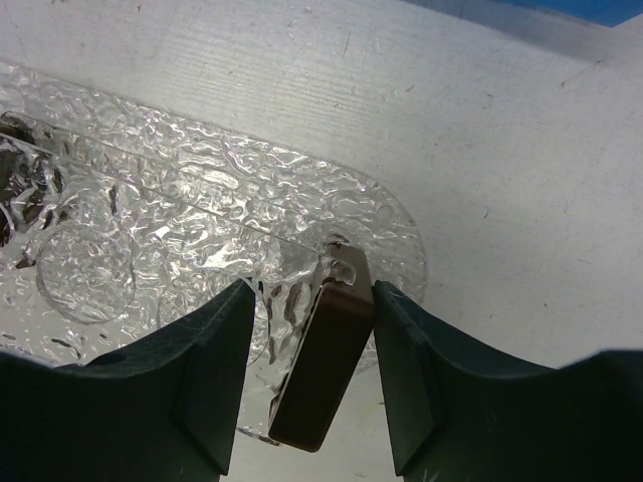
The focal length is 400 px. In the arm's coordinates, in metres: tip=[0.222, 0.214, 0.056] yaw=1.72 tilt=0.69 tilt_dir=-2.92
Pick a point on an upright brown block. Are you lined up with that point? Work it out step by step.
Upright brown block: at (327, 372)
Going straight down, the gripper lands at: (311, 289)
Error right in the picture ~ 0.006 m
Error up in the picture ~ -0.020 m
Picture right, in the arm's axes = (cos(yaw), sin(yaw)) = (cos(1.72), sin(1.72)) = (-0.149, 0.989)
Picture up, in the arm's axes = (-sin(yaw), cos(yaw)) = (-0.989, -0.149)
Move = error right * picture right + error up * picture up = 0.006 * (-0.149, 0.989) + (-0.020) * (-0.989, -0.149) = (0.019, 0.009) m
Target = tip + move = (0.222, 0.214) + (0.019, 0.009) = (0.241, 0.223) m
Distance to move = sqrt(0.019**2 + 0.009**2) = 0.021 m
Lined up (within 0.02 m)? 0.021 >= 0.02, so no
